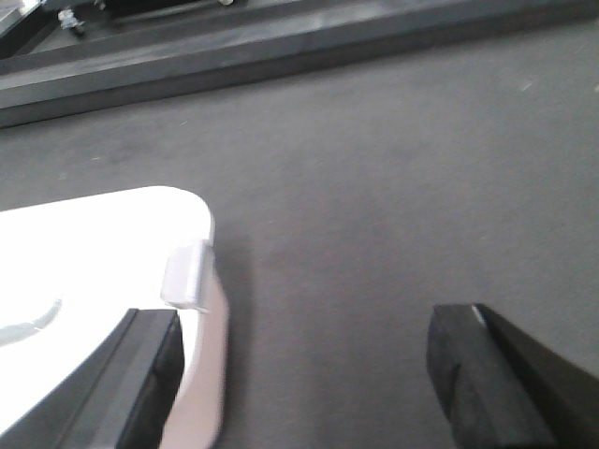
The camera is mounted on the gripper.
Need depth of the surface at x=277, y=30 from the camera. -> 88.0 cm
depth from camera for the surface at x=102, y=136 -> 87.2 cm
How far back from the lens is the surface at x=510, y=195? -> 54.9 cm
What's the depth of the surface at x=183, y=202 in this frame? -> 39.9 cm
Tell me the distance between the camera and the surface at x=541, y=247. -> 48.7 cm
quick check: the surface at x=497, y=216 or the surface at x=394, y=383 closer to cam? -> The surface at x=394, y=383
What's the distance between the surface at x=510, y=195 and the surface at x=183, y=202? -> 38.0 cm
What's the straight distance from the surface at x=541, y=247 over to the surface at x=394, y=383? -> 21.7 cm
